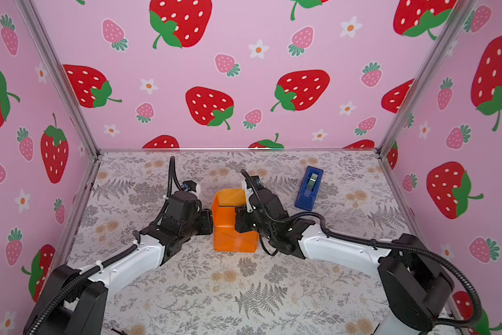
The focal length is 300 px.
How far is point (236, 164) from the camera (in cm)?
120.2
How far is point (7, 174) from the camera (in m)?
0.775
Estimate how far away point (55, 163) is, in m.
1.013
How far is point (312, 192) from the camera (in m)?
1.046
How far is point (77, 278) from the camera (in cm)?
44.4
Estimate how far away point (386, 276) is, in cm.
47.1
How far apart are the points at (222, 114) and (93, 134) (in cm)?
52.0
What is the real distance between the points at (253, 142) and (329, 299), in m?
0.653
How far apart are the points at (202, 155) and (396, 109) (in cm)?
75.5
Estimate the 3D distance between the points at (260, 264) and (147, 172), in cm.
54.9
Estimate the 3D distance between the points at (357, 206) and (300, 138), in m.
0.349
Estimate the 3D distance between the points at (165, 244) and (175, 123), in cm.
65.9
